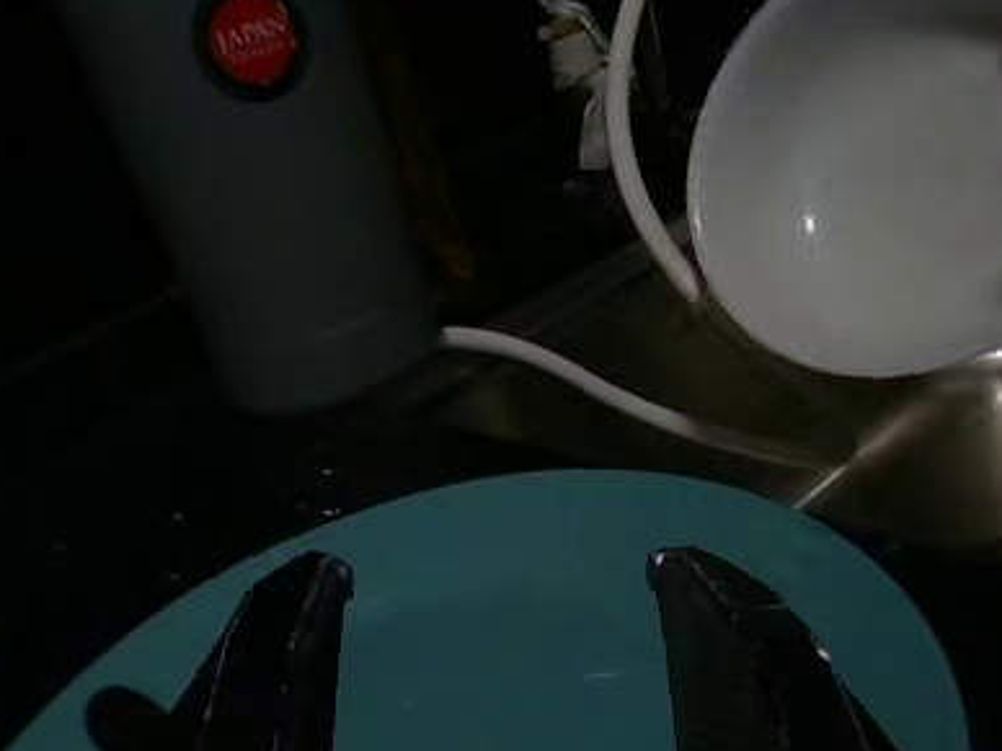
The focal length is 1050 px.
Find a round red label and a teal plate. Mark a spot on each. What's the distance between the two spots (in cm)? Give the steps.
Round red label: pixel (254, 47), depth ~ 41.1 cm
Teal plate: pixel (507, 749), depth ~ 22.4 cm
Offset across the image ~ 24.0 cm
Depth offset = 41.1 - 22.4 = 18.7 cm
Straight-line distance = sqrt(offset across the image**2 + depth offset**2) = sqrt(24.0**2 + 18.7**2) = 30.4 cm
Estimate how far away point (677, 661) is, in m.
0.10
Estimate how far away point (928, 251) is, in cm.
34.6
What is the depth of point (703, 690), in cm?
9.5
